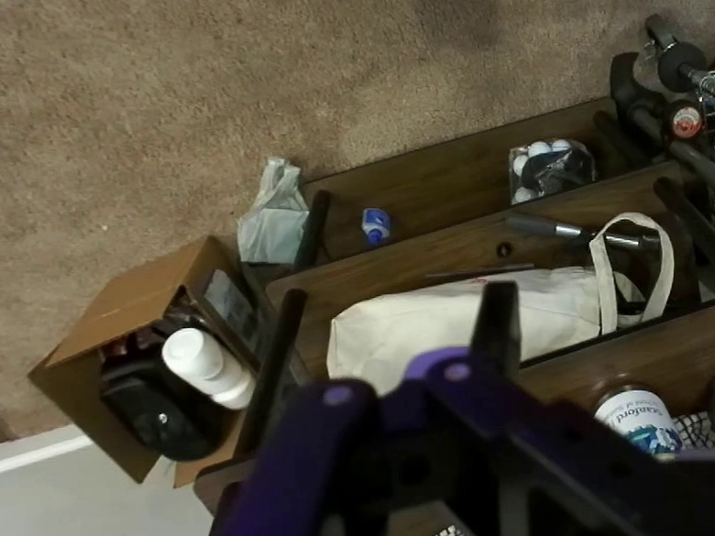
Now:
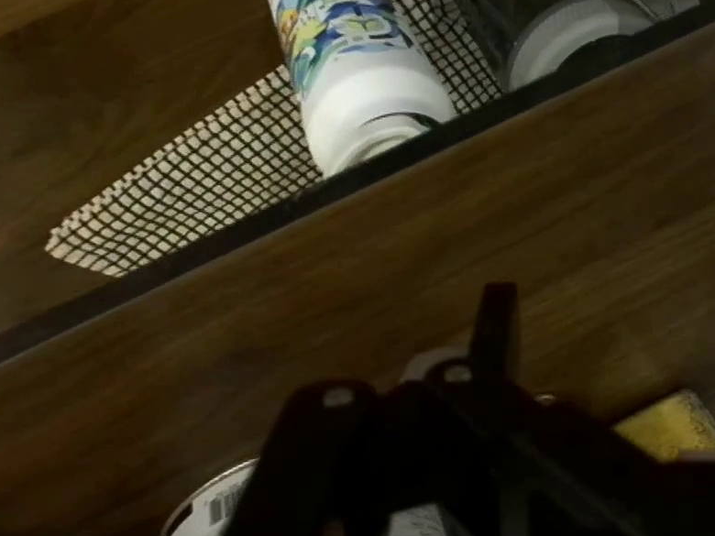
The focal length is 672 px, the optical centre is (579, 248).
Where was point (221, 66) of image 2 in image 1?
hidden
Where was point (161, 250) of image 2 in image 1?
out of view
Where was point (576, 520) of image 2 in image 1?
on the gripper
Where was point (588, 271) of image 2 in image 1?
out of view
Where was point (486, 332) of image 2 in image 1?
on the gripper
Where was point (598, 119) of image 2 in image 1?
out of view
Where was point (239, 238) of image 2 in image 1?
out of view
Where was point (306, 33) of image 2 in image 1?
hidden
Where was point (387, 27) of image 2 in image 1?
hidden
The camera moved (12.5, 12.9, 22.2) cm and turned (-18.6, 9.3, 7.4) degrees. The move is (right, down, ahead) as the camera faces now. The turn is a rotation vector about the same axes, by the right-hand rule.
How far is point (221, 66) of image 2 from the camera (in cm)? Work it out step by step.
Same point in image 1: hidden, so can't triangulate
Estimated depth ≈ 48.8 cm
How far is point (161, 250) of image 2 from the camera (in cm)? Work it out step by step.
Same point in image 1: out of view, so can't triangulate
Estimated depth ≈ 55.3 cm
